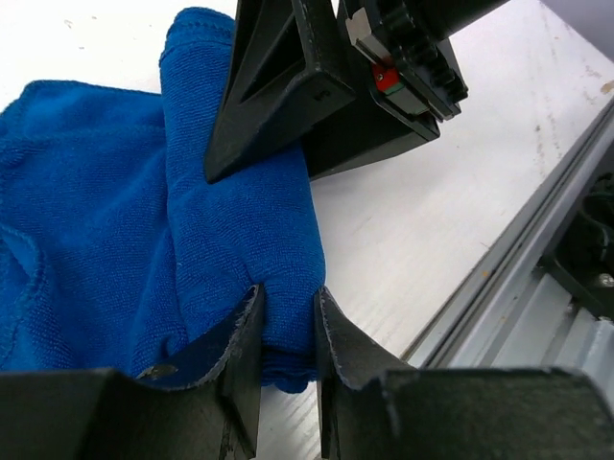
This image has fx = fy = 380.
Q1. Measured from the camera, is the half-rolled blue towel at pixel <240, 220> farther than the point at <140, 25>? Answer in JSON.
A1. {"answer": false}

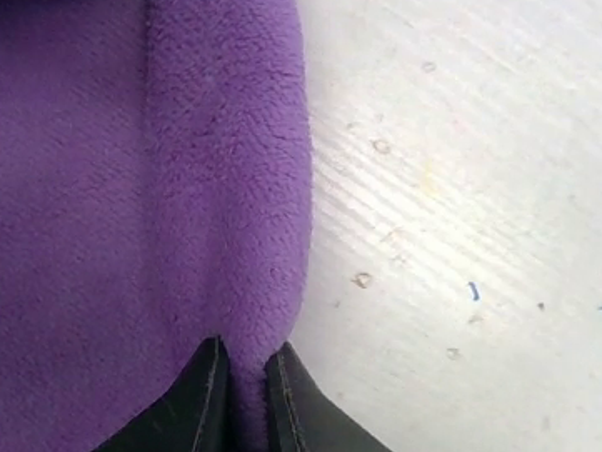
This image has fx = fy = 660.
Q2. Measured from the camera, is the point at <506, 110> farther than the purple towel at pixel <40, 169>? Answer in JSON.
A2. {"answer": true}

